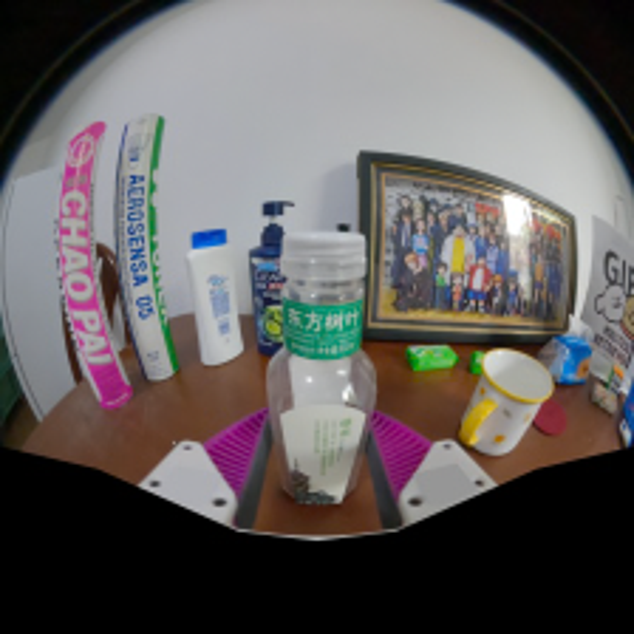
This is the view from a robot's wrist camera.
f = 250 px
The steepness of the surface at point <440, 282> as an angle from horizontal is 80°.
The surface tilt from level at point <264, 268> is 86°.
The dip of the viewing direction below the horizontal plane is 22°.
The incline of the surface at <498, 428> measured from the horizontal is 89°.
